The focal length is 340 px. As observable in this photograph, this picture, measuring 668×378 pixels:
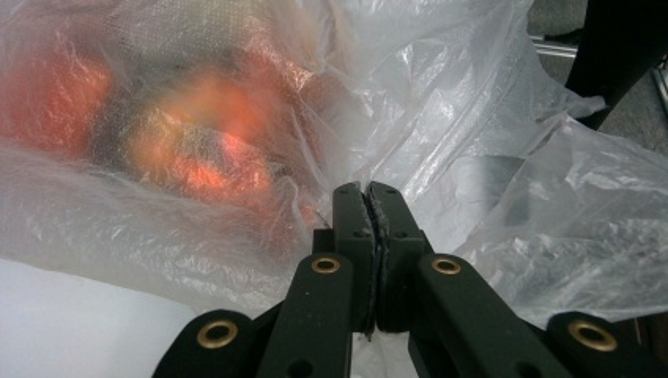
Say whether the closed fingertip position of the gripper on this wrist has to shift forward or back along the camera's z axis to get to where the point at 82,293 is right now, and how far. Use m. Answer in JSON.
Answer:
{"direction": "forward", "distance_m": 0.083}

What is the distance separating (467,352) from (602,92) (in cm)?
46.5

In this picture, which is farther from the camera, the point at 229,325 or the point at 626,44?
the point at 626,44

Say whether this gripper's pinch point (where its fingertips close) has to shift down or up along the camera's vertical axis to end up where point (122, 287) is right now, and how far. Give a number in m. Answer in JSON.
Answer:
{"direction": "down", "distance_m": 0.046}

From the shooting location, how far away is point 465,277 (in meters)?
0.070

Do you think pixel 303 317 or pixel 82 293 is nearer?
pixel 303 317

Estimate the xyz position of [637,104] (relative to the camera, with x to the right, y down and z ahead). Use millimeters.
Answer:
(975, -272, 1092)

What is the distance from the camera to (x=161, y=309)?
0.193 meters

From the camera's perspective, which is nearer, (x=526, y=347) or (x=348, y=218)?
(x=526, y=347)

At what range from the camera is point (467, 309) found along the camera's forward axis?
6.1cm

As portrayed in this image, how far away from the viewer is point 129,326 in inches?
7.45

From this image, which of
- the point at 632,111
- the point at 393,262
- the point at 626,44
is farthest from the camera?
the point at 632,111

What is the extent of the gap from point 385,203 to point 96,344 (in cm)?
18.7

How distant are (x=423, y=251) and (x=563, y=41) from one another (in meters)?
1.554

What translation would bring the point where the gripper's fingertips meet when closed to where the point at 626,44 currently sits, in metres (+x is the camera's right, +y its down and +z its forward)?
(0.279, -0.150, 0.223)

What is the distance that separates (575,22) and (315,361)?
1724 mm

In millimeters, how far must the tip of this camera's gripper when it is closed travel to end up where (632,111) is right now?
1372

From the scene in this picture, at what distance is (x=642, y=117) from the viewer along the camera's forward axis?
42.05 inches

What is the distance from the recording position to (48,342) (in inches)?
7.28

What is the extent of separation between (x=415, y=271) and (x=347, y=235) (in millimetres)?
18

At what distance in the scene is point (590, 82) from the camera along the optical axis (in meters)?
0.383

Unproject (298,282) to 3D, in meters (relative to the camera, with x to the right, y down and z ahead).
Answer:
(-0.007, 0.019, 0.068)

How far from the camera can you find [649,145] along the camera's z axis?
1.019 m

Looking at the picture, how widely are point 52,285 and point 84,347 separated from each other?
0.142 feet

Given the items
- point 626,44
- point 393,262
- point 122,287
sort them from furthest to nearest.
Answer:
1. point 626,44
2. point 122,287
3. point 393,262

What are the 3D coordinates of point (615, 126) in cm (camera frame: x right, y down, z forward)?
(87.5, -19.5, 105.6)

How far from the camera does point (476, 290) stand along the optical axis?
0.066 metres
